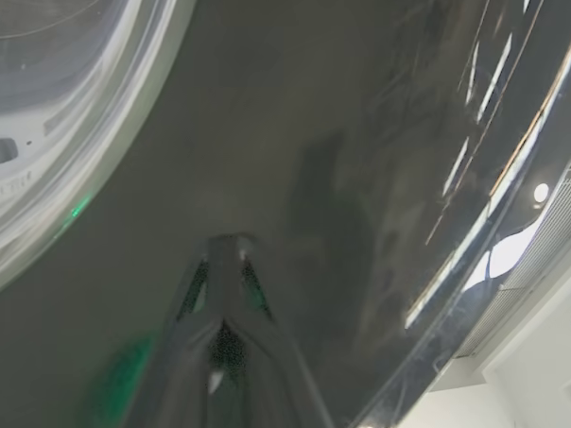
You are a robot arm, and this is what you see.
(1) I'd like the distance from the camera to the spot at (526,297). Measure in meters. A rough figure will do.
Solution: 2.72 meters
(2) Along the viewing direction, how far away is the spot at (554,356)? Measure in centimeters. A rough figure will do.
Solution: 257 centimeters
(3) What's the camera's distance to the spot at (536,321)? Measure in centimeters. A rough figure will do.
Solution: 268 centimeters
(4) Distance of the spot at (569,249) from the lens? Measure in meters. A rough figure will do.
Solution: 2.48 meters
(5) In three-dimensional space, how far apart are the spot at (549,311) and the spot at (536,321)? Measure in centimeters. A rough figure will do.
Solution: 11 centimeters
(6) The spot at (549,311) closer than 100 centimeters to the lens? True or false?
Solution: false
